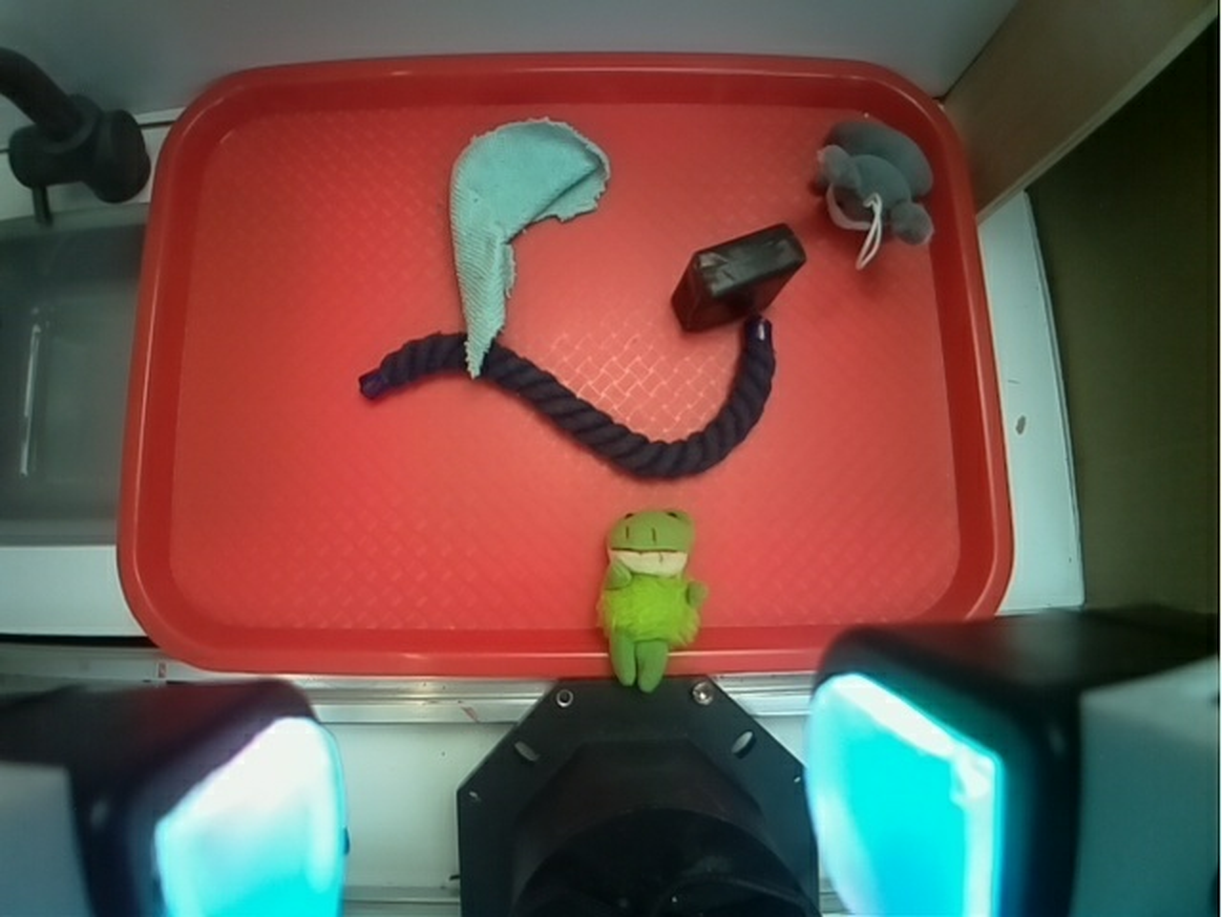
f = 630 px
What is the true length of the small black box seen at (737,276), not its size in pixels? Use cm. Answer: Around 6.4 centimeters
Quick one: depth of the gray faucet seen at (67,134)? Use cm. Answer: Around 27.8 centimeters
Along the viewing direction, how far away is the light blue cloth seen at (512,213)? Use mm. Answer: Around 305 millimeters
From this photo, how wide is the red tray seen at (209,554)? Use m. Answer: Around 0.410 meters
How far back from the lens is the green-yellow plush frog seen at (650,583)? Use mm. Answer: Around 263 millimeters
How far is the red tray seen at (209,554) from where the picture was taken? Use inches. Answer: Around 11.4 inches
